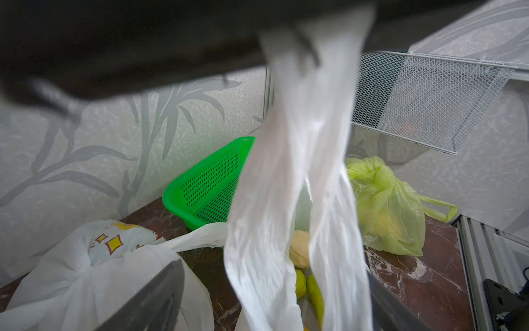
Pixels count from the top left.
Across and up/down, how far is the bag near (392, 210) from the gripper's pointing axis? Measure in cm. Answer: Shift 28.6 cm to the right and 18.2 cm down.
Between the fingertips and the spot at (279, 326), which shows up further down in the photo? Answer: The spot at (279, 326) is further down in the photo.
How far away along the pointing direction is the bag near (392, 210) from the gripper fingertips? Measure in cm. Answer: 26.0 cm along the approach axis.
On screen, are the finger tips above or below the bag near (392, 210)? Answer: In the photo, the finger tips are below the bag near (392, 210).
